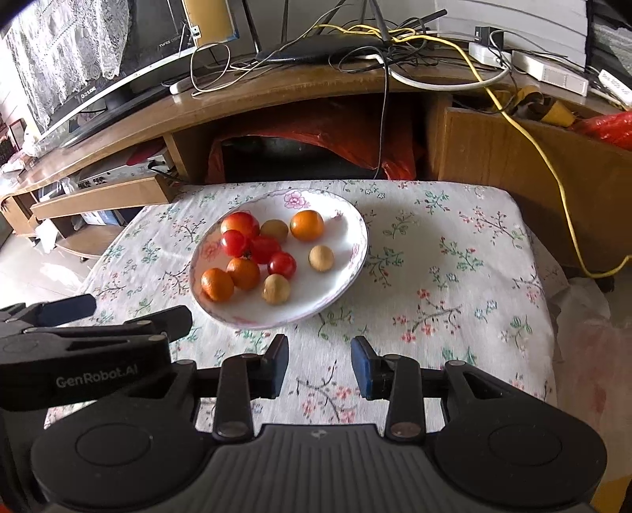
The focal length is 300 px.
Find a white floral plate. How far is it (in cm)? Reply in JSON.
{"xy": [340, 245], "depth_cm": 29.2}
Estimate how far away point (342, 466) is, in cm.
4.7
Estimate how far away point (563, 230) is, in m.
0.320
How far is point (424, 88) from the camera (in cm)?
27.1
